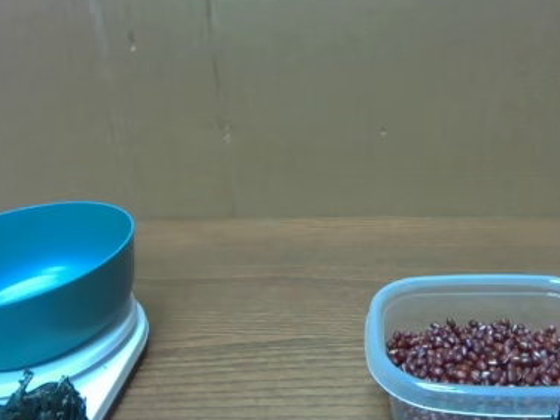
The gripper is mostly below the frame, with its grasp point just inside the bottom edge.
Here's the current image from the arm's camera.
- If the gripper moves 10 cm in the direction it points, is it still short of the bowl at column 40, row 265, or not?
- Yes.
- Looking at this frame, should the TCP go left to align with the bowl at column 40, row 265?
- Yes.
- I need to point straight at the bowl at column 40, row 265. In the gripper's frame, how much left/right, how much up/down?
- 25.3 cm left, 13.3 cm down.
